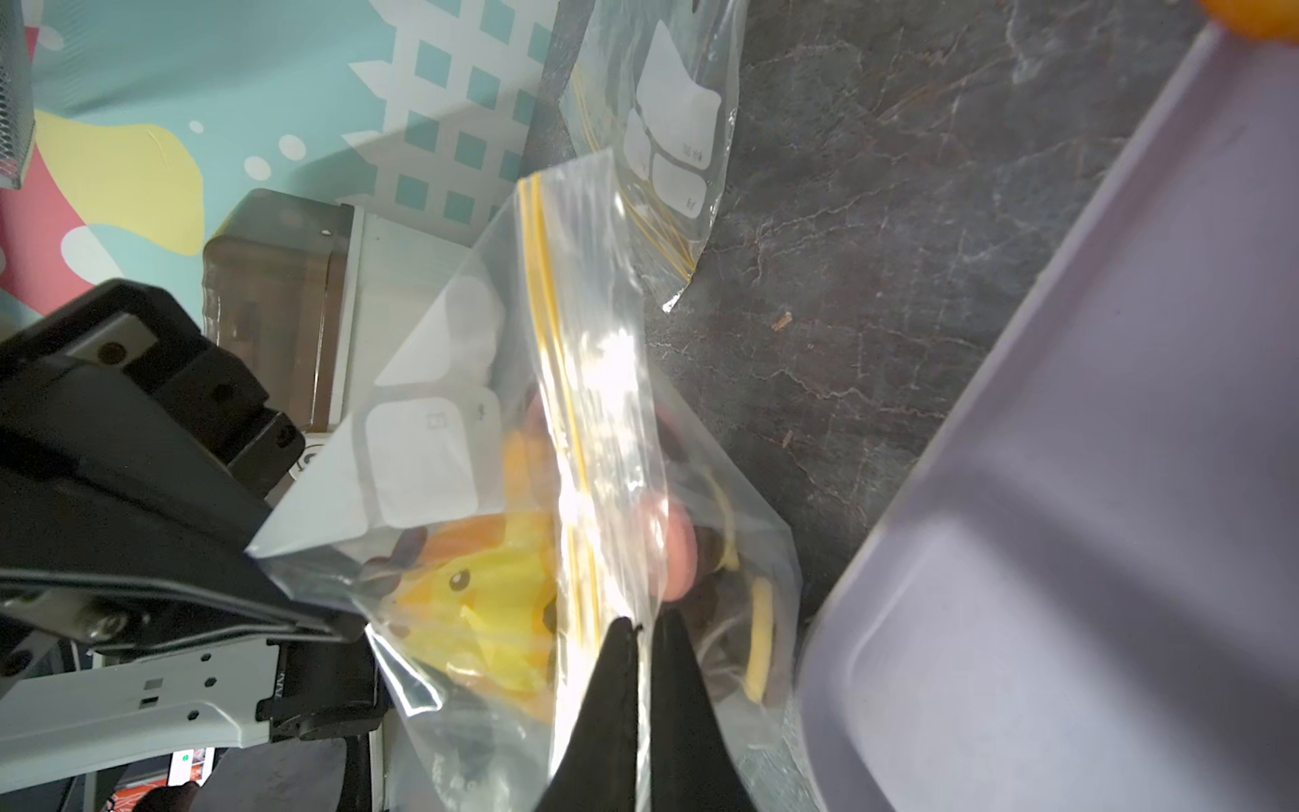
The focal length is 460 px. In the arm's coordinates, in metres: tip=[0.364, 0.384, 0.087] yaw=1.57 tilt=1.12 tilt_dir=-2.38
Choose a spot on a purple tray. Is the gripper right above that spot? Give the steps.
Purple tray: pixel (1053, 655)
Where the gripper would land: (822, 617)
Error right in the image ≈ 0.048 m
Error up in the image ≈ 0.000 m
Image right, in the arm's axes = (cos(yaw), sin(yaw)) = (cos(1.57), sin(1.57)) = (0.001, 1.000)
Image up, in the arm's axes = (-sin(yaw), cos(yaw)) = (-1.000, 0.001)
Move = error right × image right + error up × image up = 0.048 × (0.001, 1.000) + 0.000 × (-1.000, 0.001) = (0.000, 0.048) m
Target = tip + move = (0.364, 0.384) + (0.000, 0.048) = (0.364, 0.432) m
Length of the move = √(0.000² + 0.048²) = 0.048 m
Lined up (within 0.02 m)? 0.048 ≥ 0.02, so no
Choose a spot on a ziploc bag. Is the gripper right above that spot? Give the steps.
Ziploc bag: pixel (651, 94)
Where the gripper would land: (822, 617)
Error right in the image ≈ -0.038 m
Error up in the image ≈ 0.182 m
Image right, in the arm's axes = (cos(yaw), sin(yaw)) = (cos(1.57), sin(1.57)) = (0.001, 1.000)
Image up, in the arm's axes = (-sin(yaw), cos(yaw)) = (-1.000, 0.001)
Move = error right × image right + error up × image up = -0.038 × (0.001, 1.000) + 0.182 × (-1.000, 0.001) = (-0.182, -0.038) m
Target = tip + move = (0.364, 0.384) + (-0.182, -0.038) = (0.182, 0.346) m
Length of the move = √((-0.182)² + (-0.038)²) = 0.186 m
Lined up (within 0.02 m)? 0.186 ≥ 0.02, so no
